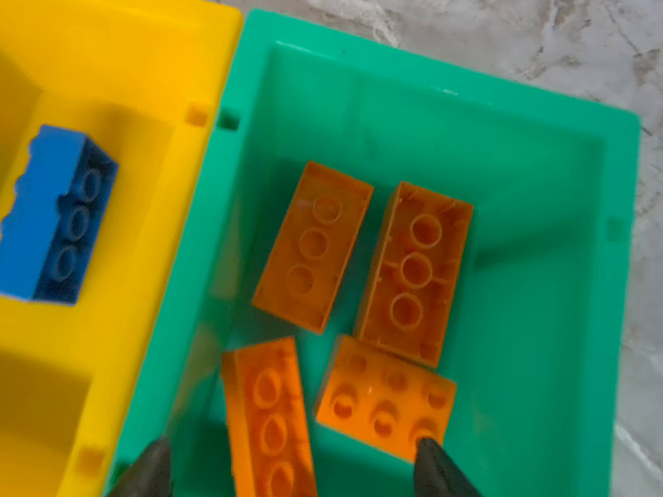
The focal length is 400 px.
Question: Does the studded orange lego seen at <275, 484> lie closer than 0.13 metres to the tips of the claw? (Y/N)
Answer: Y.

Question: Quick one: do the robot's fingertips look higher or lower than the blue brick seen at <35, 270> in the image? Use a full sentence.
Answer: In the image, the robot's fingertips appear lower than the blue brick seen at <35, 270>.

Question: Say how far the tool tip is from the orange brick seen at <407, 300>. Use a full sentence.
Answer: From the end effector fingertips to the orange brick seen at <407, 300> it is 0.083 metres.

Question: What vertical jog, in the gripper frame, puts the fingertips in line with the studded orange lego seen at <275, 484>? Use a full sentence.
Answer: The up/down move of the end effector in its own frame that lines it up with the studded orange lego seen at <275, 484> is 0.051 metres down.

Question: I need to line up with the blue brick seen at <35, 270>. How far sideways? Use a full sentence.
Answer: Laterally, the blue brick seen at <35, 270> lies away from the gripper tips by 0.098 metres left.

